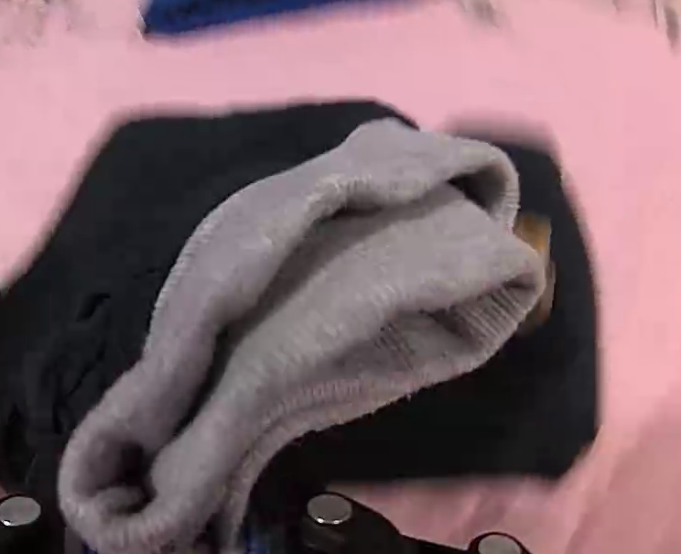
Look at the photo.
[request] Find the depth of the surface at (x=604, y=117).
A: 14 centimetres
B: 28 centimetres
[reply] B
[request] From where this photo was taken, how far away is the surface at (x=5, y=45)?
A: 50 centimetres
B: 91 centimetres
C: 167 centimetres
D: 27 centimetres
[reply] A
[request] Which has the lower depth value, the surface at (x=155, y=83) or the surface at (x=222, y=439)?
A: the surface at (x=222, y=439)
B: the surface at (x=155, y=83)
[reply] A
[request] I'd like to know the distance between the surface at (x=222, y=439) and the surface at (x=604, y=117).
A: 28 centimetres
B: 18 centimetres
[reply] A
